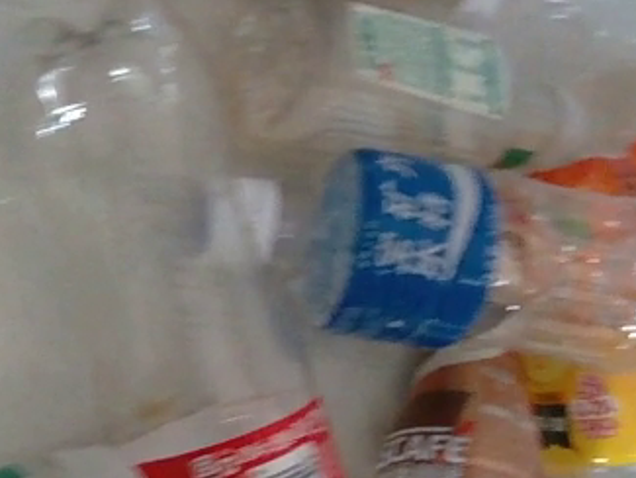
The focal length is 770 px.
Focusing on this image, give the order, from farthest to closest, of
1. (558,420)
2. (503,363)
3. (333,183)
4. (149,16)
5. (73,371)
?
1. (558,420)
2. (503,363)
3. (149,16)
4. (333,183)
5. (73,371)

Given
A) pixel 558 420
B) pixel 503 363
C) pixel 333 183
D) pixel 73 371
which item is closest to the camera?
pixel 73 371

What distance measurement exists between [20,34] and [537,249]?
178 mm

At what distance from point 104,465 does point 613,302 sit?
18.0 cm

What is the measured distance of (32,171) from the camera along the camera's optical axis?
0.757 feet

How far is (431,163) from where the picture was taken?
25.8 centimetres

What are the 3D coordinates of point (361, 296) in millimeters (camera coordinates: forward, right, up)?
(241, 13, -18)

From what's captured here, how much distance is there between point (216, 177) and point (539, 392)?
17.2 centimetres

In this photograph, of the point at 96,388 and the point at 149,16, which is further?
the point at 149,16

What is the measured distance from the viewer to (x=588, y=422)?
31.9 centimetres

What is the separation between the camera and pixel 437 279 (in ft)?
0.793

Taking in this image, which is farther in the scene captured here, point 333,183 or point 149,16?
point 149,16

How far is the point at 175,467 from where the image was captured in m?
0.187

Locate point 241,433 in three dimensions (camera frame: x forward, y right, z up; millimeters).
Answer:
(189, -19, -49)

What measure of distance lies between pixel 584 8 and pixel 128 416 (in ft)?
0.909

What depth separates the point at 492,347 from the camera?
28.6cm

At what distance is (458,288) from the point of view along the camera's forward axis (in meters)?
0.244

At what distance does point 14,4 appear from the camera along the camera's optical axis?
24.0cm

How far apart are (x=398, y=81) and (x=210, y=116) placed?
0.067m

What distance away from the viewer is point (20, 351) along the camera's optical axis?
215 millimetres

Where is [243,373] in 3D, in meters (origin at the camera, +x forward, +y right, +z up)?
(0.199, -0.019, -0.035)

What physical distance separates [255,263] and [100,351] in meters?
0.055
